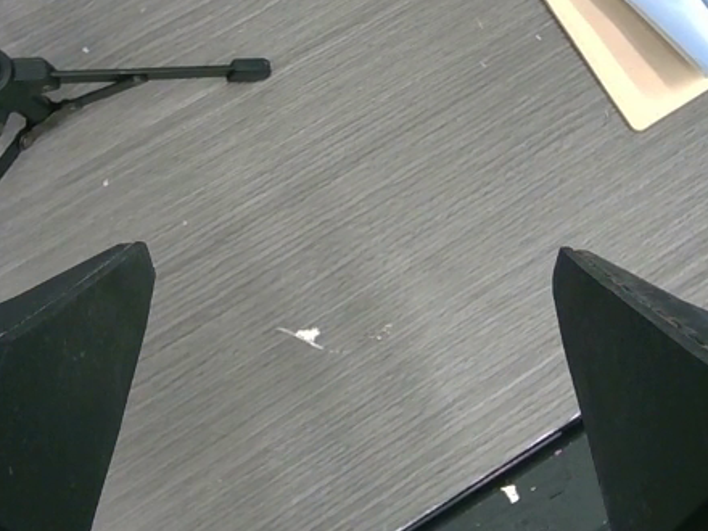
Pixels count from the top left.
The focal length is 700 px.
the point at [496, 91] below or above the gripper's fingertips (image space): Above.
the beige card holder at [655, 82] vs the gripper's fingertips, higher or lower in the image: Higher.
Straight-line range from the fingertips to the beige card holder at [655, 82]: 27.5cm.
